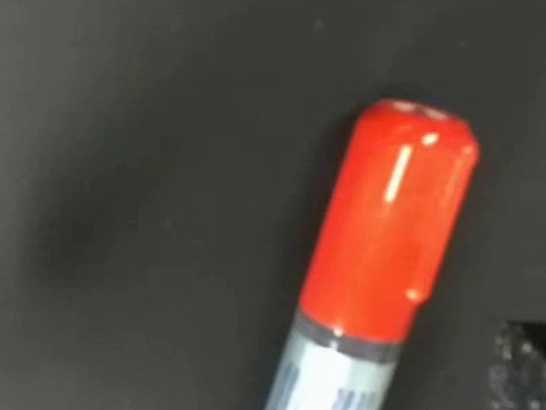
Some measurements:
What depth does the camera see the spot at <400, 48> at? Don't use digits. Seventeen centimetres
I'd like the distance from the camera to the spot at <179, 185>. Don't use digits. Seventeen centimetres
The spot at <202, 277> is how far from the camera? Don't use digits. Eighteen centimetres
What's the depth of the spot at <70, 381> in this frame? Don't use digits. Eighteen centimetres
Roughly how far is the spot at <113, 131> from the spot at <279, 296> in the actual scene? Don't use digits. Four centimetres
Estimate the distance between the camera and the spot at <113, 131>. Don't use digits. Sixteen centimetres
